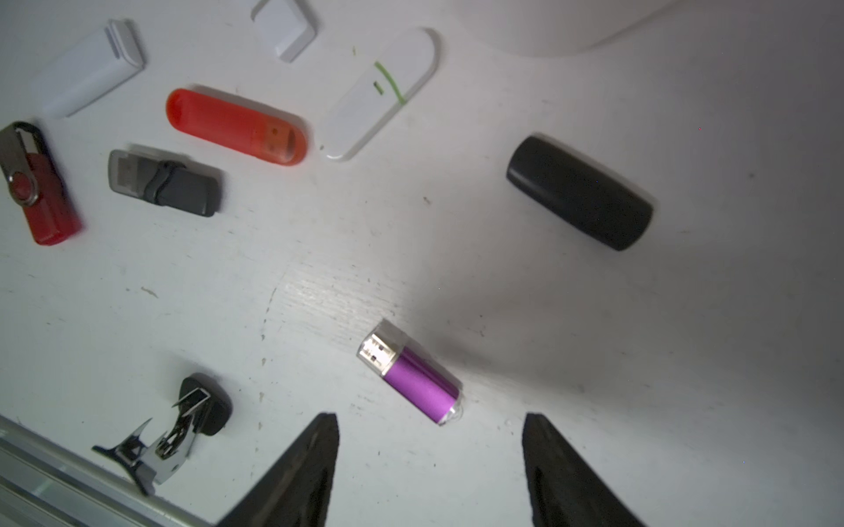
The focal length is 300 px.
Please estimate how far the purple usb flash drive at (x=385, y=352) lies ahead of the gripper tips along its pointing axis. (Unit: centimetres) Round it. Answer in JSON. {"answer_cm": 4}
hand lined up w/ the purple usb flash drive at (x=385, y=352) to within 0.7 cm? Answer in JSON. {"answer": false}
